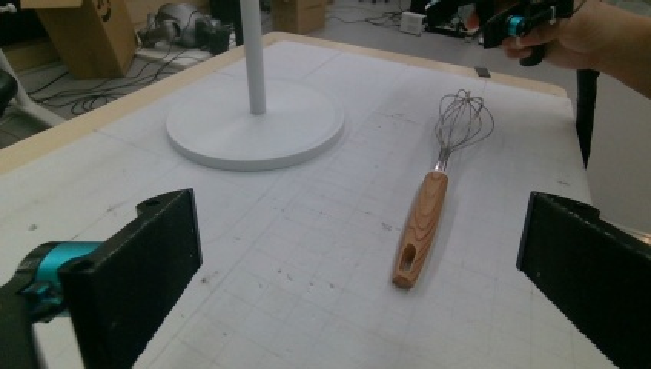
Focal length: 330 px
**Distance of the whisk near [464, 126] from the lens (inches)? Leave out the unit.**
17

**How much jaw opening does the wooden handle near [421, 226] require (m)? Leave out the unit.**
0.02

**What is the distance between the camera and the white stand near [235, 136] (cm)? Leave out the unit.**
36

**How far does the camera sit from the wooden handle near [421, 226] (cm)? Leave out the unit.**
26

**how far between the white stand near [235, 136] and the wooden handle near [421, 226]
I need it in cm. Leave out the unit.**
22

